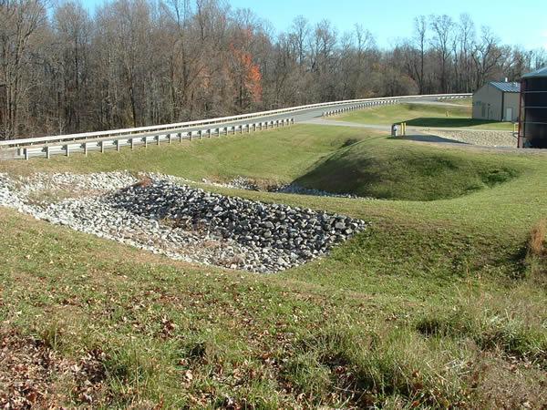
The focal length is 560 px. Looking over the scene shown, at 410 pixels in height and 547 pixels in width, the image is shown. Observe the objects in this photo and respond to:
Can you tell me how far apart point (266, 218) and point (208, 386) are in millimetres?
14649

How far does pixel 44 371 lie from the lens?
693 cm

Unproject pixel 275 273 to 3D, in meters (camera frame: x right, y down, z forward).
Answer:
(0.07, 2.03, 16.48)

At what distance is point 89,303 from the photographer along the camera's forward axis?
9648 mm

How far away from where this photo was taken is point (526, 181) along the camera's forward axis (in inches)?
992

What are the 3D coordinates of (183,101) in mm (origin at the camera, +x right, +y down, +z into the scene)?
(-10754, -12392, 67000)

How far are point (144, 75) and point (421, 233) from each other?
5363cm

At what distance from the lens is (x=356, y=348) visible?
24.8 ft

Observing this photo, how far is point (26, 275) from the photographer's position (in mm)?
11227

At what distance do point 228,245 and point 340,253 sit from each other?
4210 millimetres

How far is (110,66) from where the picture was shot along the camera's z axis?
206 feet

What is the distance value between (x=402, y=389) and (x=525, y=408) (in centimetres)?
137

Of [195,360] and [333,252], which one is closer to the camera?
[195,360]

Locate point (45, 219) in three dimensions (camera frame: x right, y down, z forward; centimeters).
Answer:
(-815, 50, 1997)

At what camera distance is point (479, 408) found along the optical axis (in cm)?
633

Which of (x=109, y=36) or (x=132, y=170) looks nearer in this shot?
(x=132, y=170)

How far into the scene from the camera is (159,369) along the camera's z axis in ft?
22.9

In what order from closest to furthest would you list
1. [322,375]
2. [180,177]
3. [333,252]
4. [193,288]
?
[322,375] → [193,288] → [333,252] → [180,177]

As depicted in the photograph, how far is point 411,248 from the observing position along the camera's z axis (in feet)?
56.9

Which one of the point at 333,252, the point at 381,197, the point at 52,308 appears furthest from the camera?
the point at 381,197

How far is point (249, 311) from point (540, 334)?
15.3 feet

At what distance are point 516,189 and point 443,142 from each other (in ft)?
48.6

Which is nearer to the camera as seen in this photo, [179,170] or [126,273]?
[126,273]
